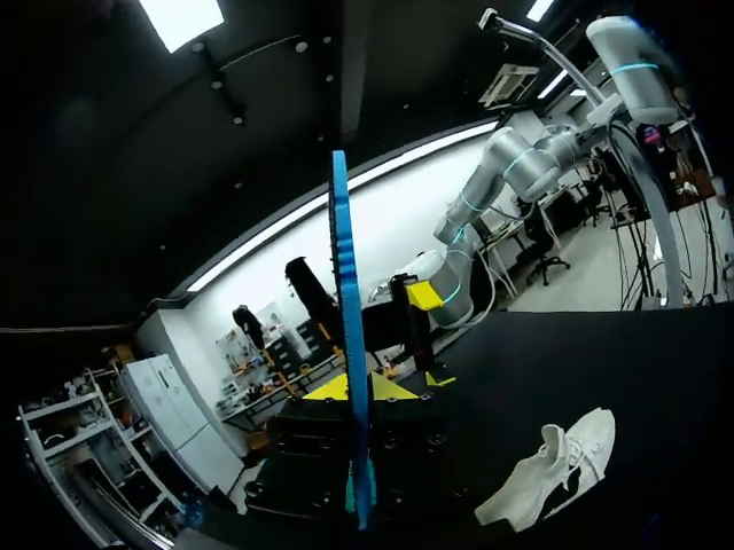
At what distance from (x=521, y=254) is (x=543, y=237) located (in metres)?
0.399

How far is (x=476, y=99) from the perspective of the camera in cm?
325.2

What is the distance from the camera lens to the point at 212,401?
255.9 centimetres

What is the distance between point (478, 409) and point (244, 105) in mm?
2762

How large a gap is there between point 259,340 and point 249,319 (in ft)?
0.902

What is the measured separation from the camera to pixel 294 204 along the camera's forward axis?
9.638 ft

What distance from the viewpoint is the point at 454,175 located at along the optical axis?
3.590 m

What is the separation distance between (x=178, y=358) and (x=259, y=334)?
1438mm

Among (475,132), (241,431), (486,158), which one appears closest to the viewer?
(486,158)

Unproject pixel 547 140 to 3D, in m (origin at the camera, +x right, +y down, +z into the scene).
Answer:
(0.496, -0.382, 0.429)

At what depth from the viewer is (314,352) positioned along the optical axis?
2.812 m

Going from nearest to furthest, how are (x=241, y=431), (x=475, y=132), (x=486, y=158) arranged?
(x=486, y=158) → (x=241, y=431) → (x=475, y=132)

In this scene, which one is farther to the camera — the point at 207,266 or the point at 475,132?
the point at 475,132

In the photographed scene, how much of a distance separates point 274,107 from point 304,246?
193.4cm

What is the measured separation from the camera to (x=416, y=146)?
313.4 centimetres

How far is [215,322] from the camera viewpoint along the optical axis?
3.142 metres

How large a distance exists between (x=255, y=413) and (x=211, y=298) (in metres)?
1.896

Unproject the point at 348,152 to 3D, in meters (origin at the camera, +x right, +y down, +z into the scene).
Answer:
(-0.233, -1.848, 3.137)

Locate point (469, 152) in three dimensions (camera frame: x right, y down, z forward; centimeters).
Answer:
(192.6, -234.9, 368.1)

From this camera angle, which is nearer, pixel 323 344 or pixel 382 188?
pixel 323 344

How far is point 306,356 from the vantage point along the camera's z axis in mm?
2948

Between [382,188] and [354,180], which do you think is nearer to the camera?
[354,180]

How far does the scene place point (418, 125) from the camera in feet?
10.777
